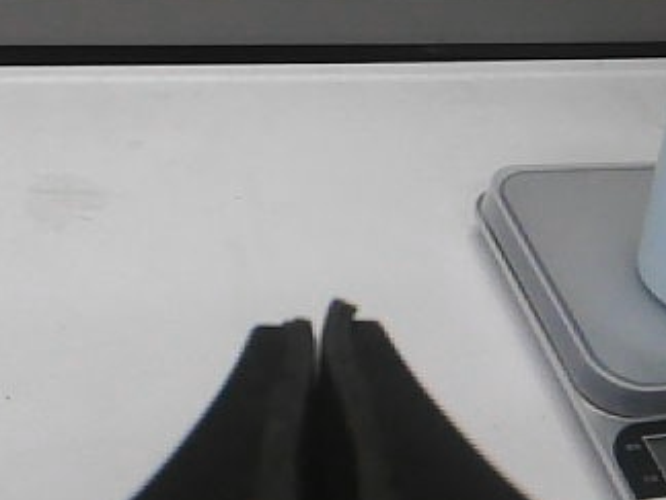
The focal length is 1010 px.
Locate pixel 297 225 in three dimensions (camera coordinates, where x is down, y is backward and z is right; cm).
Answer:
(-1.3, -51.1, -1.8)

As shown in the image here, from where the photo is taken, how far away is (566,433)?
1.398 feet

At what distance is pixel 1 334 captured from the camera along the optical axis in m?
0.43

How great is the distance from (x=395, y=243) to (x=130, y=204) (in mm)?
135

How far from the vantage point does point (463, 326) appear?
0.47m

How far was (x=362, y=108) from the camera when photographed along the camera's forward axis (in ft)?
1.97

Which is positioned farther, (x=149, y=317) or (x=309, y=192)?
(x=309, y=192)

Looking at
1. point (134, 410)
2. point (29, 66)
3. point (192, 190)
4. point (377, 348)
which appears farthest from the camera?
point (29, 66)

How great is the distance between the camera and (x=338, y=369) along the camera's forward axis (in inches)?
4.33

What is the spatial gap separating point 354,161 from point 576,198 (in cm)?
12.7

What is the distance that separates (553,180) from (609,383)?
0.13 metres

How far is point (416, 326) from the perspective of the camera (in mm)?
465

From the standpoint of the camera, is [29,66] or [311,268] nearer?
[311,268]

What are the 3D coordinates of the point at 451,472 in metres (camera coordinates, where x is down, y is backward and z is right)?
(0.018, -0.085, 0.010)

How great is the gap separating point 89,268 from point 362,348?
37.0 cm

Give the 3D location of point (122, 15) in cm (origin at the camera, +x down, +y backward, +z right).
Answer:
(-14.1, -59.7, -12.7)

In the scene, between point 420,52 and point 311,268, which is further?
point 420,52

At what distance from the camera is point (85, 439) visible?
1.297ft

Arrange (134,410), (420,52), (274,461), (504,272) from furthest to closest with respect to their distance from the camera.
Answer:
1. (420,52)
2. (504,272)
3. (134,410)
4. (274,461)

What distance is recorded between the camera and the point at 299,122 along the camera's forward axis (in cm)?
58.2

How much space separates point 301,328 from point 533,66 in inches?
22.26

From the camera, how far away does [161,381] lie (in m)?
0.42

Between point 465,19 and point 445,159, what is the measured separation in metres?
0.13
